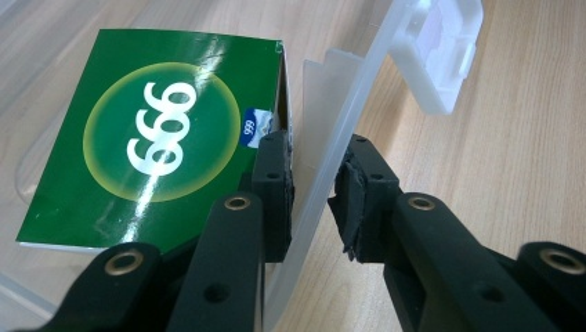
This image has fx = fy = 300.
How far into the scene is the latch @ (442, 47), counting from the camera?
[A] 10 centimeters
[B] 14 centimeters
-> B
I want to know how far the green carton @ (151, 130) is from the camera.
[A] 10 centimeters
[B] 31 centimeters
[C] 18 centimeters
[D] 52 centimeters
-> A
farther from camera: the spot at pixel (71, 76) or the spot at pixel (220, 137)?
[A] the spot at pixel (71, 76)
[B] the spot at pixel (220, 137)
-> A
The spot at pixel (299, 101) is how far from the camera?
[A] 20 centimeters
[B] 42 centimeters
-> A
Report the depth value at the spot at pixel (230, 125).
[A] 42 centimeters
[B] 17 centimeters
[C] 11 centimeters
[D] 27 centimeters
-> C
Find which of the spot at pixel (39, 97) and the spot at pixel (379, 176) lies farther from the camera.
[A] the spot at pixel (39, 97)
[B] the spot at pixel (379, 176)
-> A
Any idea how far the green carton @ (151, 130) is from the latch @ (442, 47)?
[A] 7 centimeters
[B] 23 centimeters
[C] 13 centimeters
-> C
